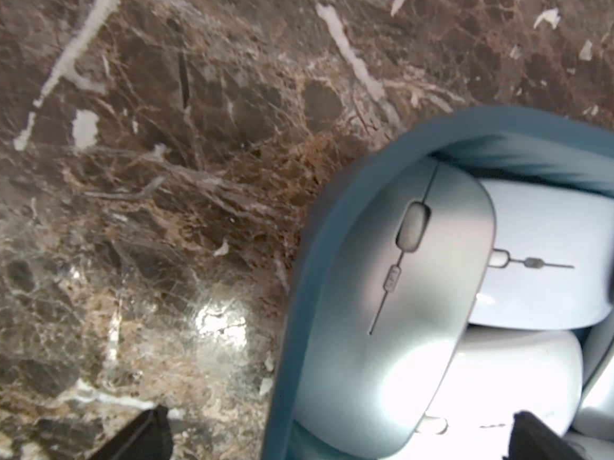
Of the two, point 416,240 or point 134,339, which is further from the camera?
point 134,339

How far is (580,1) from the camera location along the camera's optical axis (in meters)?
0.141

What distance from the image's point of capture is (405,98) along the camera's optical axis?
5.46 inches

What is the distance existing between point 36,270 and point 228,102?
0.283ft

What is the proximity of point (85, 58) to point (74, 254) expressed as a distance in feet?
0.203

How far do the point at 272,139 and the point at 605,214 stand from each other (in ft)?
0.443

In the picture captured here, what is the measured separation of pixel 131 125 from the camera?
12.7 cm

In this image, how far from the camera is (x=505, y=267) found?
0.130 metres

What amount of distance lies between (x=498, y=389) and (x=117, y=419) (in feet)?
0.501

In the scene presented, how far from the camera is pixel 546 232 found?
0.130 meters

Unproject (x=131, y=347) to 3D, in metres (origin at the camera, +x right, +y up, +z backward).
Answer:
(-0.066, -0.042, -0.143)

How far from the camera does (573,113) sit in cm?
15.1

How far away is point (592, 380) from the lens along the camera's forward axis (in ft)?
0.513

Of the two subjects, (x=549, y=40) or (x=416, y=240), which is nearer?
(x=416, y=240)

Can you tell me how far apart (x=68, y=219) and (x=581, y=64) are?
0.704 ft

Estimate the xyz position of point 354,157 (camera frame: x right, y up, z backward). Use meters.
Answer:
(0.020, 0.027, -0.141)

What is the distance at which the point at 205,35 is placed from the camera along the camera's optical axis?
124 mm

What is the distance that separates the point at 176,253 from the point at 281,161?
5.1 cm

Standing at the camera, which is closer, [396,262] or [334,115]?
[396,262]

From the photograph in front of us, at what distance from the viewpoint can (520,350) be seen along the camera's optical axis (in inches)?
5.47

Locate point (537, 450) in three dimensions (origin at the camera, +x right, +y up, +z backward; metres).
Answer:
(0.055, -0.049, -0.079)
